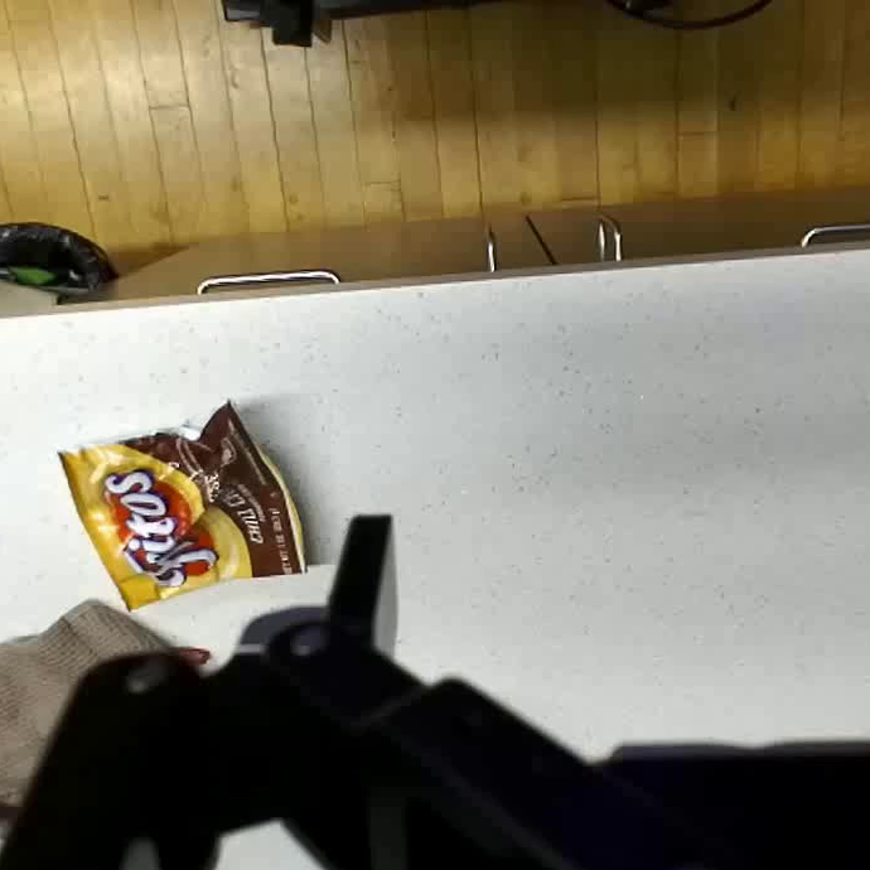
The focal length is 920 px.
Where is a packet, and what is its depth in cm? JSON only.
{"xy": [184, 502], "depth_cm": 54.6}
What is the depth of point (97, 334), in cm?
54.9
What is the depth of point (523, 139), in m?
1.33
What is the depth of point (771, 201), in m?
1.31
